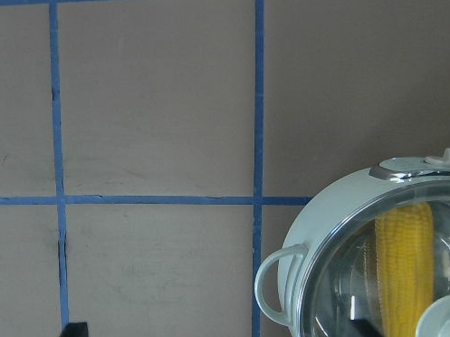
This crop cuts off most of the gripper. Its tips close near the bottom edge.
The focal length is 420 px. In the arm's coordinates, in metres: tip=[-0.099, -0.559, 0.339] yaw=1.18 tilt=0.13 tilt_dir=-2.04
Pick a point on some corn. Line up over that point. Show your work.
Corn: pixel (405, 228)
Spot straight below the gripper: (227, 201)
Offset right in the picture ≈ 0.163 m
Offset up in the picture ≈ -0.010 m
Picture right, in the arm's axes = (cos(yaw), sin(yaw)) = (cos(1.18), sin(1.18)) = (0.381, 0.925)
Picture up, in the arm's axes = (-sin(yaw), cos(yaw)) = (-0.925, 0.381)
Move = offset right × picture right + offset up × picture up = 0.163 × (0.381, 0.925) + (-0.010) × (-0.925, 0.381) = (0.071, 0.147) m
New position = tip + move = (-0.099, -0.559) + (0.071, 0.147) = (-0.028, -0.412) m
Distance to move = √(0.071² + 0.147²) = 0.163 m
Lined up already (within 0.02 m)? 0.163 ≥ 0.02, so no
